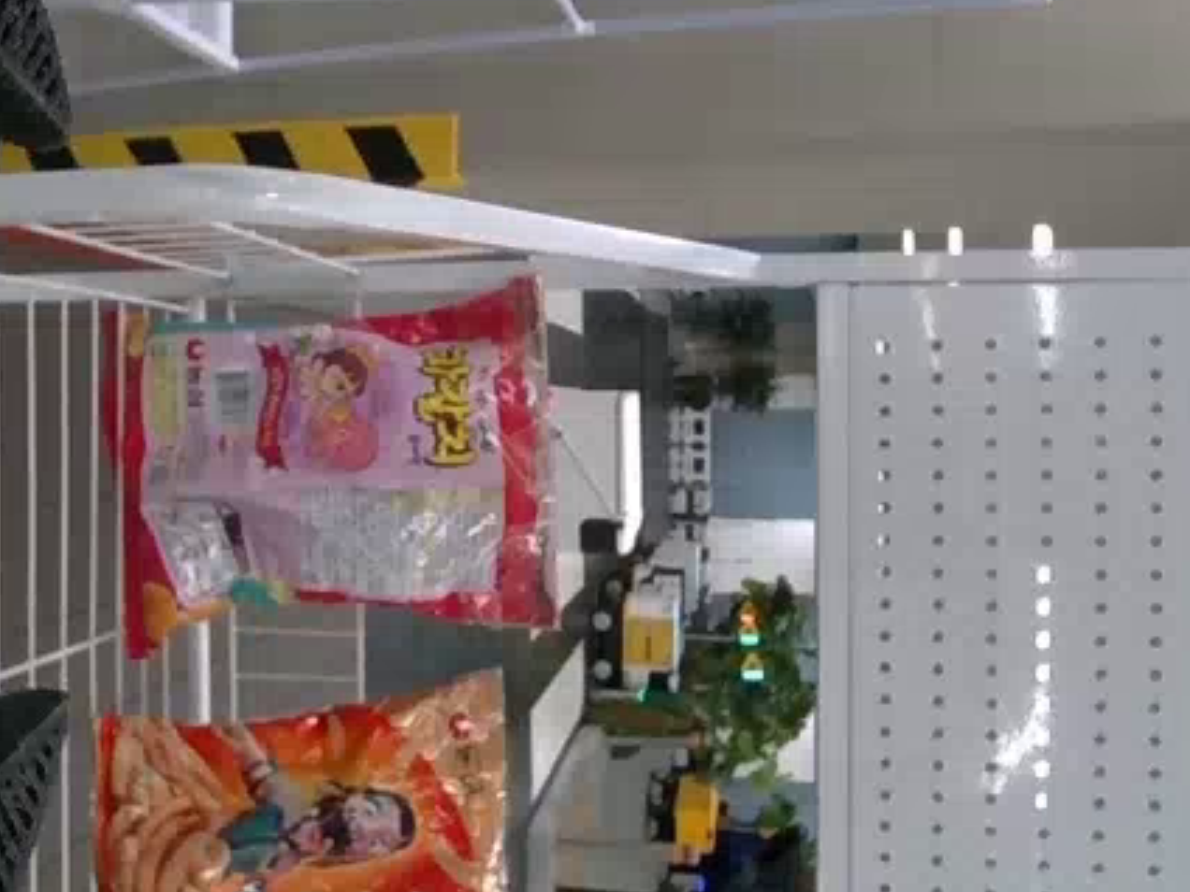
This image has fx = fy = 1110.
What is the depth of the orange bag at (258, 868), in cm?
54.1
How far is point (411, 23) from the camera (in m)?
1.598
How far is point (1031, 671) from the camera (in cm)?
53.3
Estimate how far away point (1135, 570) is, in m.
0.523
